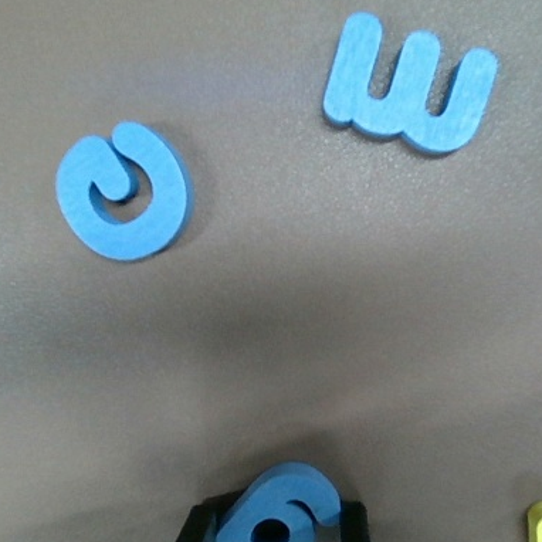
- If a detector's box slid from the blue m-shaped letter located at 397,114 onto the small blue letter located at 94,168 by mistake, did it slide left or right?
- left
- Once the image is turned upside down by a half-turn rotation, is the small blue letter located at 94,168 on the right or left of the blue m-shaped letter located at 397,114?
- right
